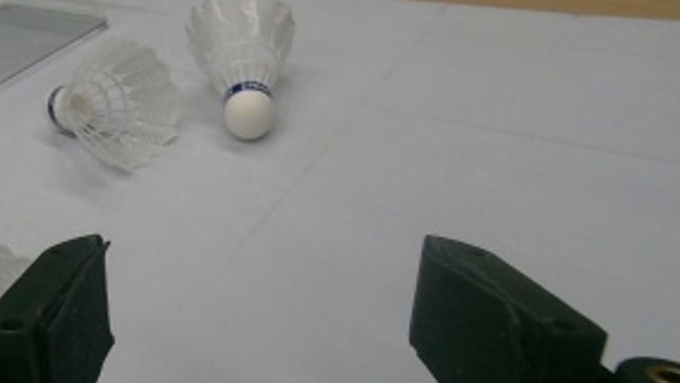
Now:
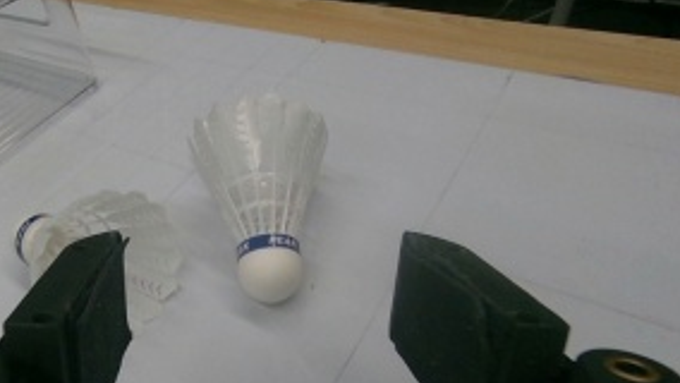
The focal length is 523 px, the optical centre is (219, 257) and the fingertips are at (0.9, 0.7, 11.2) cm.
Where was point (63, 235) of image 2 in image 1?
[85, 102]
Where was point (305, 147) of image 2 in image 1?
[277, 26]
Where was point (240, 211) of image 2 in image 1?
[226, 70]
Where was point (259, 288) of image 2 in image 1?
[241, 124]
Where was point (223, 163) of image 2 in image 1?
[214, 36]
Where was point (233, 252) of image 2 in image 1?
[220, 103]
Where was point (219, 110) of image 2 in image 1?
out of view
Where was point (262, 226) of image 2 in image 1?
[242, 77]
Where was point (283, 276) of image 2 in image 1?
[260, 115]
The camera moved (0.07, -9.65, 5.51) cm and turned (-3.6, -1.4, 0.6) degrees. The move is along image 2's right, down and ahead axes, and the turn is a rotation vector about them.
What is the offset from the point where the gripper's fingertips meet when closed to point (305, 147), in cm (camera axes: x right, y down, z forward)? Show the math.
Match in image 1: (277, 26)
Lens distortion: small
Corrected for the turn = (277, 26) rotated by (3.6, 1.4, -0.6) degrees = (289, -16)
Disparity in y = -16 - 147 = -163 px
Pixels from centre = -16 - 257 = -273 px
Depth = (focal length * move down - pixels from centre * move ahead) / disparity = (523 * (-9.65) - (-273) * 5.51) / (-163) = (-5046.95 - (-1504.23)) / (-163) = -3542.72 / (-163) = 21.7 cm
Right of the camera = (x - centre x) * depth / focal length = (305 - 219) * 21.7 / 523 = 3.6 cm
Down from the camera = (y - centre y) * depth / focal length = (147 - 257) * 21.7 / 523 = -4.6 cm
From the fingertips = (right, down, depth) - fingertips = (3.6, -4.6, 21.7) - (0.9, 0.7, 11.2) = (2.7, -5.3, 10.5) cm
Between the fingers? no
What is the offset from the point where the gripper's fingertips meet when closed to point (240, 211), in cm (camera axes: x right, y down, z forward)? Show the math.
Match in image 1: (226, 70)
Lens distortion: small
Corrected for the turn = (226, 70) rotated by (3.6, 1.4, -0.6) degrees = (237, 32)
Disparity in y = 32 - 211 = -179 px
Pixels from centre = 32 - 257 = -225 px
Depth = (focal length * move down - pixels from centre * move ahead) / disparity = (523 * (-9.65) - (-225) * 5.51) / (-179) = (-5046.95 - (-1239.75)) / (-179) = -3807.2 / (-179) = 21.3 cm
Right of the camera = (x - centre x) * depth / focal length = (240 - 219) * 21.3 / 523 = 0.9 cm
Down from the camera = (y - centre y) * depth / focal length = (211 - 257) * 21.3 / 523 = -1.9 cm
From the fingertips = (right, down, depth) - fingertips = (0.9, -1.9, 21.3) - (0.9, 0.7, 11.2) = (0.0, -2.6, 10.1) cm
Between the fingers? no
